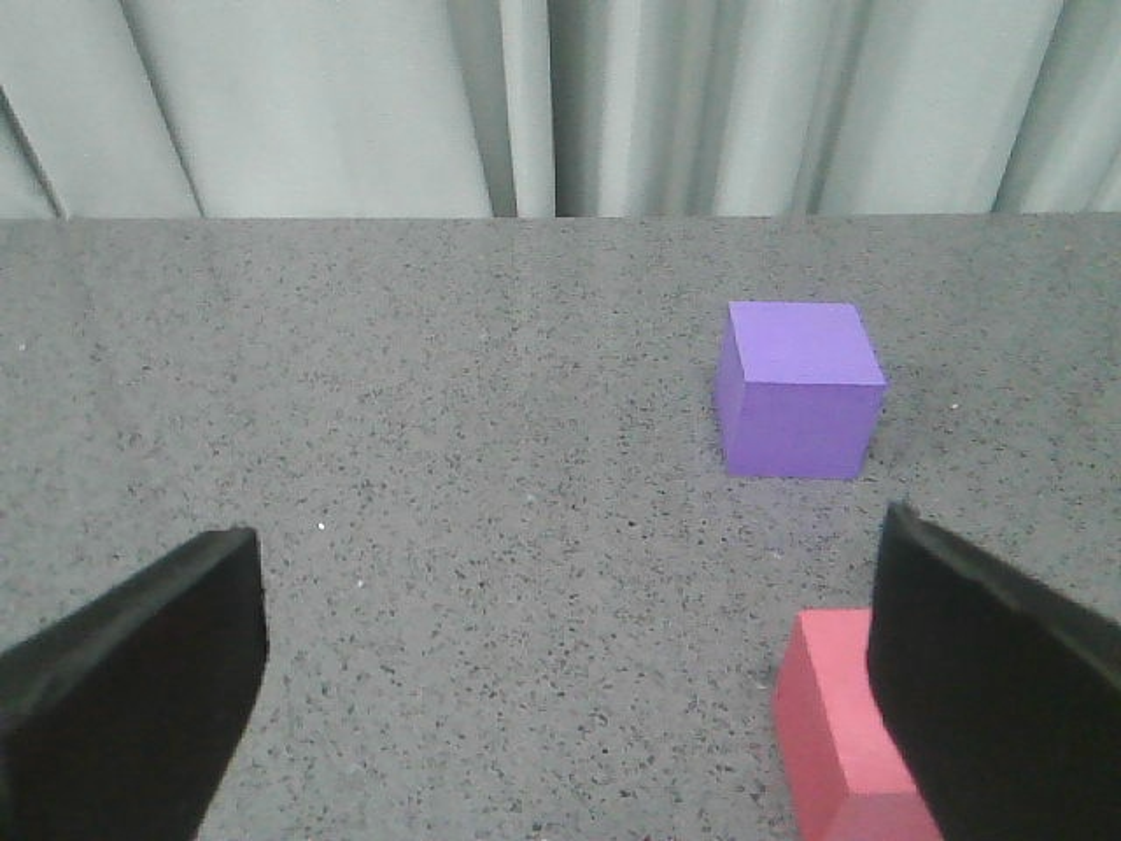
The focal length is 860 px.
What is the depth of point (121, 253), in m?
0.55
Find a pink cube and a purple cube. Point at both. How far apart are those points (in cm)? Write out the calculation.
Pink cube: at (853, 792), depth ~ 24.1 cm
Purple cube: at (799, 377), depth ~ 37.4 cm
Difference across the image ~ 11.8 cm
Depth difference = 37.4 - 24.1 = 13.3 cm
Distance = sqrt(difference across the image**2 + depth difference**2) = sqrt(11.8**2 + 13.3**2) = 17.8 cm
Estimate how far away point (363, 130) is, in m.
0.56
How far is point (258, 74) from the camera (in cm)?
53.6
